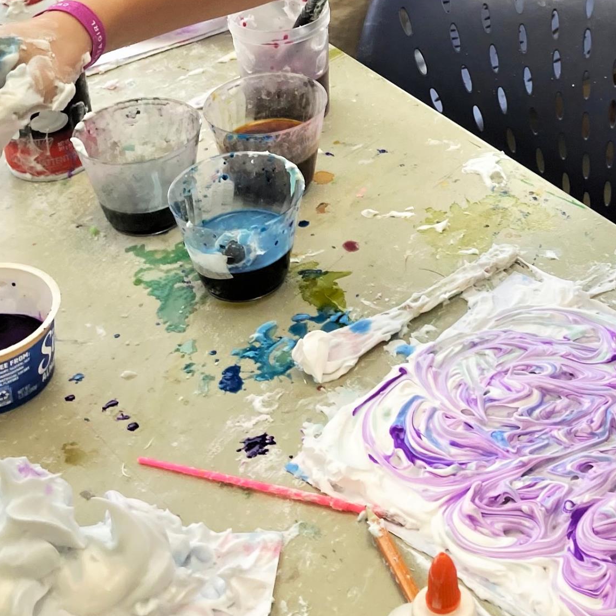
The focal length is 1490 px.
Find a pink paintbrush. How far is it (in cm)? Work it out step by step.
Position in the image: (258, 487)
Edges: (139, 459), (363, 509)
Size in the image = √((363 − 139)² + (509 − 459)²) = 230 px
True size ≈ 13.4 cm
Distance from the camera = focal length × true size ÷ size in the image = 1490 × 13.4 ÷ 230 = 86.8 cm
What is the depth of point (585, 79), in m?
1.293
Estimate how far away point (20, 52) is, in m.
0.932
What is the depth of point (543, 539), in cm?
84.6
